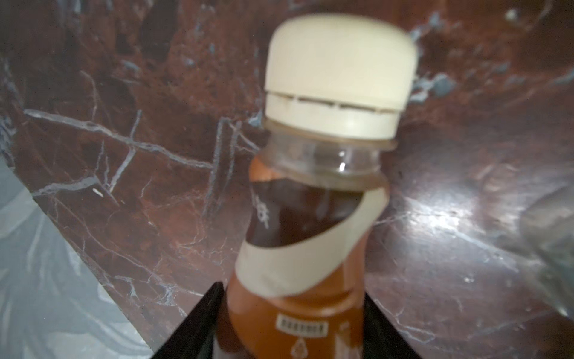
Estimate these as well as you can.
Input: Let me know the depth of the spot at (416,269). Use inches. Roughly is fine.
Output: 3 in.
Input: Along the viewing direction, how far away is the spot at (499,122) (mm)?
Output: 59 mm.
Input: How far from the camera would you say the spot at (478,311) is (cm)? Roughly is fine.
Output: 9 cm.
